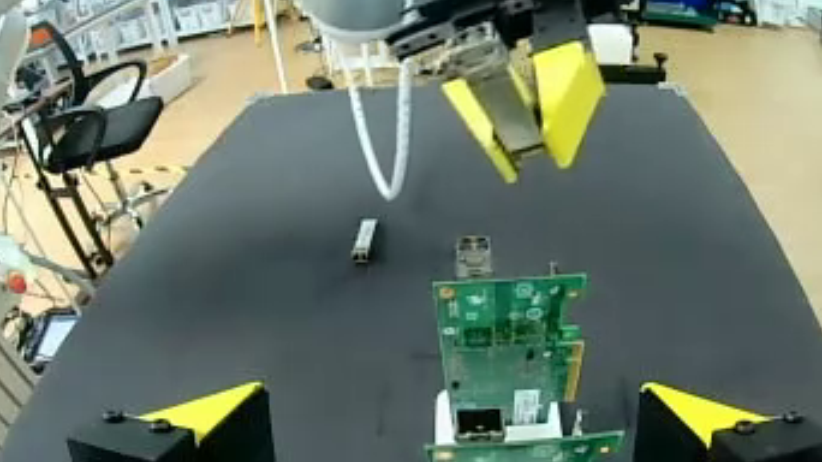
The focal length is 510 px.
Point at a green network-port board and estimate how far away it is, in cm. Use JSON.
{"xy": [513, 357], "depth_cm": 23.9}
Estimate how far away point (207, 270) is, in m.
0.44
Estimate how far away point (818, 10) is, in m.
3.50
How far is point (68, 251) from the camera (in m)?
1.65
